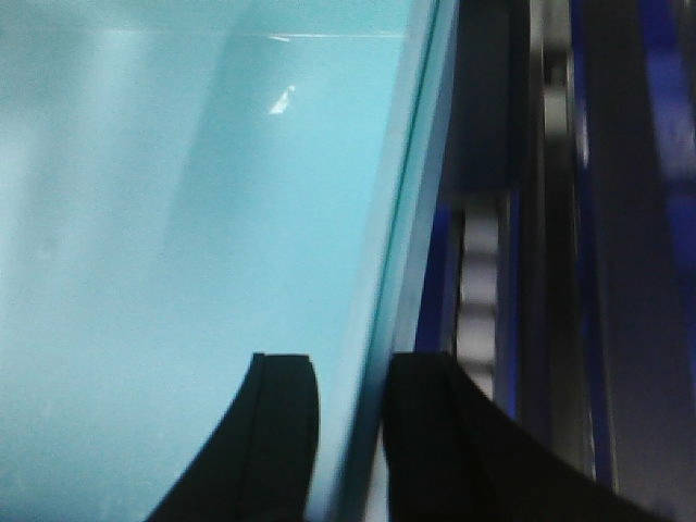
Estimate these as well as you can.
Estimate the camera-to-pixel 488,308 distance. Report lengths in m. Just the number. 0.334
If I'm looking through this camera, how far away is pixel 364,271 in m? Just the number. 0.146
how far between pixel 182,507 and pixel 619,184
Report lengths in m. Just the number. 0.318
